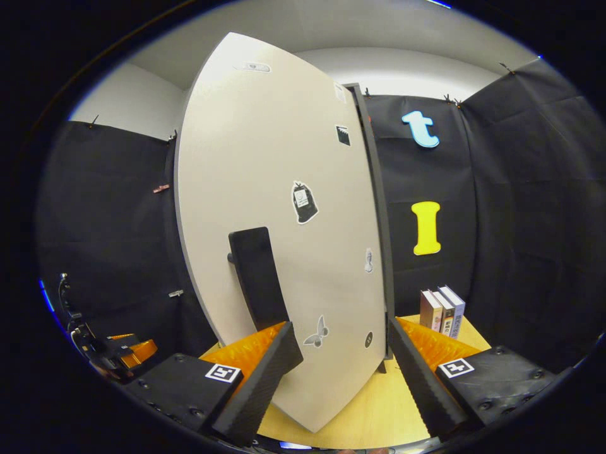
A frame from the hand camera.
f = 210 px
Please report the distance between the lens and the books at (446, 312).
~40.9 centimetres
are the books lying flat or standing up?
they're standing upright.
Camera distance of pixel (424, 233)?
~82.5 centimetres
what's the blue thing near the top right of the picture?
a letter t
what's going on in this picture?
a gripper with orange fingers is in front of a big pale panel with a dark handle and stickers on it, with black cloth hung around and a few books on a wooden surface.
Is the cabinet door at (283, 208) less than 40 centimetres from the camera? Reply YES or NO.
YES
